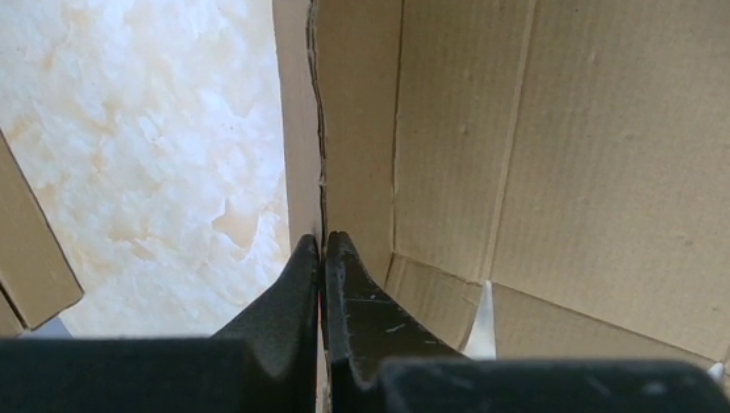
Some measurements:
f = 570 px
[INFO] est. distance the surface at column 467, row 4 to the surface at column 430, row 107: 4.5 cm
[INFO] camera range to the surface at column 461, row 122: 23.0 cm
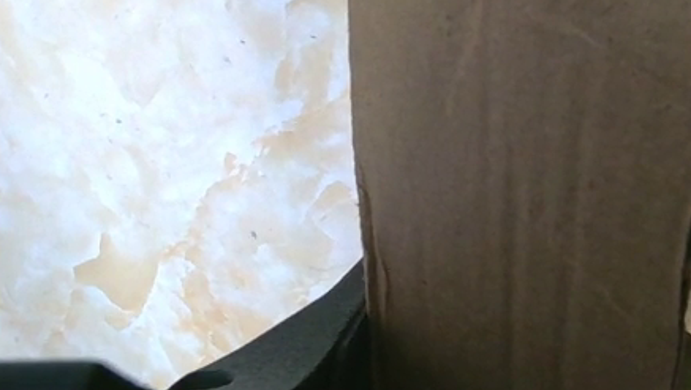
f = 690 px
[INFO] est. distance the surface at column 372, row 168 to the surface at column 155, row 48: 15.3 cm
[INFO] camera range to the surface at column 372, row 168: 8.4 cm
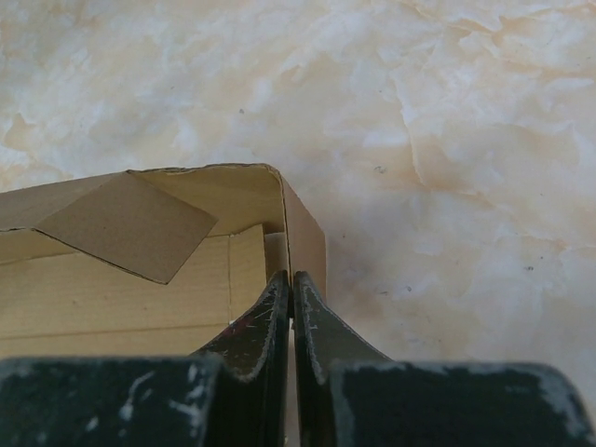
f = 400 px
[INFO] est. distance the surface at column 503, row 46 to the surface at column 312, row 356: 21.8 cm
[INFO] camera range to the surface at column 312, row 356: 7.6 cm
